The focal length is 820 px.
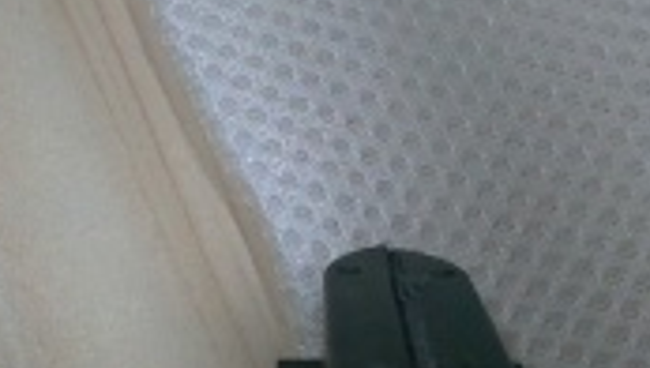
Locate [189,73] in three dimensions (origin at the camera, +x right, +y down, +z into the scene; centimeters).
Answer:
(-2.0, -1.6, 12.3)

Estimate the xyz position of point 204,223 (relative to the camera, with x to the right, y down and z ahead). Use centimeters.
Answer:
(-1.7, 0.6, 11.7)

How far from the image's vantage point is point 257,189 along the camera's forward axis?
0.117m

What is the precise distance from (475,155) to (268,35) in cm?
3.6

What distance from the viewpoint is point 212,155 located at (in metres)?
0.120

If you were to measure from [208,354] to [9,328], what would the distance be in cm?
2.8

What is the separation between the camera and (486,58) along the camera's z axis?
115 mm

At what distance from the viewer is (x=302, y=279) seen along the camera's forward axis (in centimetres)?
11.1

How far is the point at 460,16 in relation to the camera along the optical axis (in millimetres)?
117

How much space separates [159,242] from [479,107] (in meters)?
0.048

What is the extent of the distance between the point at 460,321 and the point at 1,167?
0.246 feet

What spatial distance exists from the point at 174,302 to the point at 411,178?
37 mm

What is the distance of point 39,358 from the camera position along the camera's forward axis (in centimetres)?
11.1

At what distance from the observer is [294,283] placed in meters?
0.113

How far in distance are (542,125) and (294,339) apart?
4.6 centimetres

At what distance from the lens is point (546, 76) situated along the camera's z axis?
0.123 m

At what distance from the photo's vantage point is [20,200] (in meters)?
0.117

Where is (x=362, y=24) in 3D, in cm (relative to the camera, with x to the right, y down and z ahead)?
(0.5, -2.2, 11.5)
